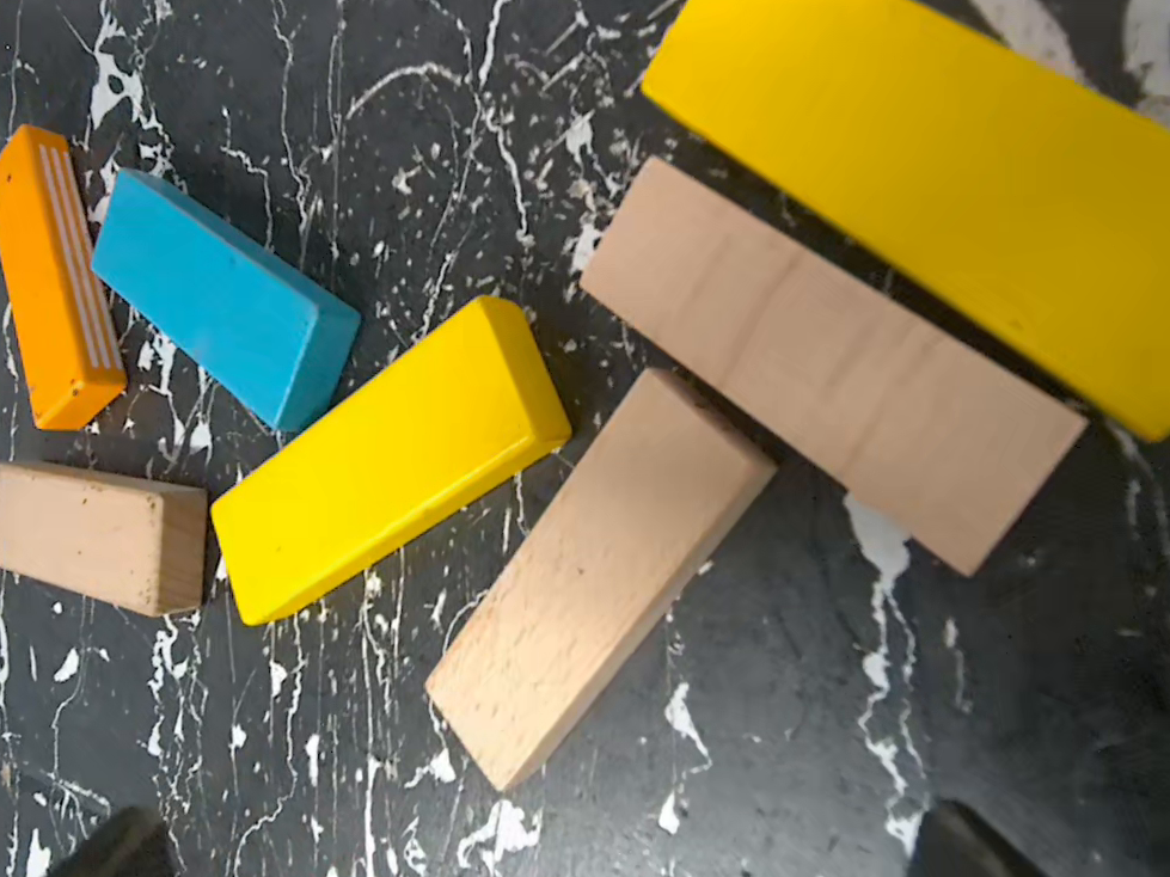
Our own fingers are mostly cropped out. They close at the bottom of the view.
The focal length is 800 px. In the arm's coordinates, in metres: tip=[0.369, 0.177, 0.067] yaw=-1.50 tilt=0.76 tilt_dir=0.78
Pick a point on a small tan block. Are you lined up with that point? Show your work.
Small tan block: pixel (668, 478)
Spot straight below the gripper: (714, 717)
Error right in the image ≈ -0.002 m
Error up in the image ≈ 0.039 m
Image right, in the arm's axes = (cos(yaw), sin(yaw)) = (cos(-1.50), sin(-1.50)) = (0.071, -0.997)
Image up, in the arm's axes = (-sin(yaw), cos(yaw)) = (0.997, 0.071)
Move = error right × image right + error up × image up = -0.002 × (0.071, -0.997) + 0.039 × (0.997, 0.071) = (0.039, 0.005) m
Target = tip + move = (0.369, 0.177) + (0.039, 0.005) = (0.408, 0.182) m
Length of the move = √(0.039² + 0.005²) = 0.039 m
Lined up (within 0.02 m)? 0.039 ≥ 0.02, so no
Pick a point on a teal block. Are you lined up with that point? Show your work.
Teal block: pixel (262, 329)
Spot straight below the gripper: (714, 717)
Error right in the image ≈ -0.104 m
Error up in the image ≈ 0.070 m
Image right, in the arm's axes = (cos(yaw), sin(yaw)) = (cos(-1.50), sin(-1.50)) = (0.071, -0.997)
Image up, in the arm's axes = (-sin(yaw), cos(yaw)) = (0.997, 0.071)
Move = error right × image right + error up × image up = -0.104 × (0.071, -0.997) + 0.070 × (0.997, 0.071) = (0.062, 0.109) m
Target = tip + move = (0.369, 0.177) + (0.062, 0.109) = (0.431, 0.286) m
Length of the move = √(0.062² + 0.109²) = 0.125 m
Lined up (within 0.02 m)? 0.125 ≥ 0.02, so no
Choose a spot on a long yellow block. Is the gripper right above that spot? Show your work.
Long yellow block: pixel (1115, 249)
Spot straight below the gripper: (714, 717)
Error right in the image ≈ 0.060 m
Error up in the image ≈ 0.068 m
Image right, in the arm's axes = (cos(yaw), sin(yaw)) = (cos(-1.50), sin(-1.50)) = (0.071, -0.997)
Image up, in the arm's axes = (-sin(yaw), cos(yaw)) = (0.997, 0.071)
Move = error right × image right + error up × image up = 0.060 × (0.071, -0.997) + 0.068 × (0.997, 0.071) = (0.072, -0.055) m
Target = tip + move = (0.369, 0.177) + (0.072, -0.055) = (0.441, 0.122) m
Length of the move = √(0.072² + (-0.055)²) = 0.091 m
Lined up (within 0.02 m)? 0.091 ≥ 0.02, so no
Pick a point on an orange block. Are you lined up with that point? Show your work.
Orange block: pixel (71, 359)
Spot straight below the gripper: (714, 717)
Error right in the image ≈ -0.188 m
Error up in the image ≈ 0.067 m
Image right, in the arm's axes = (cos(yaw), sin(yaw)) = (cos(-1.50), sin(-1.50)) = (0.071, -0.997)
Image up, in the arm's axes = (-sin(yaw), cos(yaw)) = (0.997, 0.071)
Move = error right × image right + error up × image up = -0.188 × (0.071, -0.997) + 0.067 × (0.997, 0.071) = (0.053, 0.192) m
Target = tip + move = (0.369, 0.177) + (0.053, 0.192) = (0.422, 0.369) m
Length of the move = √(0.053² + 0.192²) = 0.199 m
Lined up (within 0.02 m)? 0.199 ≥ 0.02, so no
